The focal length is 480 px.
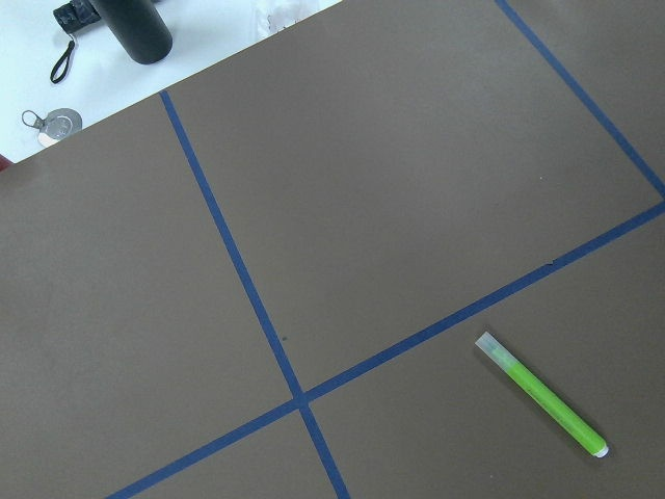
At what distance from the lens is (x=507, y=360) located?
1.406 feet

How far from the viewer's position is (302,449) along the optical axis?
0.437m

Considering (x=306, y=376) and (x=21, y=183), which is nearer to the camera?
(x=306, y=376)

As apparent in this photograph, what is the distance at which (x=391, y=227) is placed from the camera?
494 mm

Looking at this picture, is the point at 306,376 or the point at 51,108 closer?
the point at 306,376

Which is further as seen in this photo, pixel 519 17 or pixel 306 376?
pixel 519 17

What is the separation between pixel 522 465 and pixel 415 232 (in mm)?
230

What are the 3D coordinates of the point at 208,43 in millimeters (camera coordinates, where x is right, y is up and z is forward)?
(-189, 317, 734)

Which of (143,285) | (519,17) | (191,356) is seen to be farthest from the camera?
(519,17)

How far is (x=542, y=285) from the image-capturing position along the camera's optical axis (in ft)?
1.497

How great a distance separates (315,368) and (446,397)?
0.404ft

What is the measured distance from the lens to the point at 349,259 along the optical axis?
48.9cm

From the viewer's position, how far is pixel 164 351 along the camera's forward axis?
0.483 meters

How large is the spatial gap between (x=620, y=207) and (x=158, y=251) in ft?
1.553

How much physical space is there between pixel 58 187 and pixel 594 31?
63.5 cm

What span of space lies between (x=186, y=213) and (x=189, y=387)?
185 mm

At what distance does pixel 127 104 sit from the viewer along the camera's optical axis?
71.8cm

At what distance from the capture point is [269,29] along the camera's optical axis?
718mm

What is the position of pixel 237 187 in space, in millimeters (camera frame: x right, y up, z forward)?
(-105, 70, 531)

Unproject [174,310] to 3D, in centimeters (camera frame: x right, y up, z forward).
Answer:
(-16.3, -6.0, 49.6)

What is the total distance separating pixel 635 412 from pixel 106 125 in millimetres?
630

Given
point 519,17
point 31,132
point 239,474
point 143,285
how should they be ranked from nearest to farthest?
point 239,474 → point 143,285 → point 519,17 → point 31,132

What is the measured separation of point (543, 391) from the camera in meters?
0.416
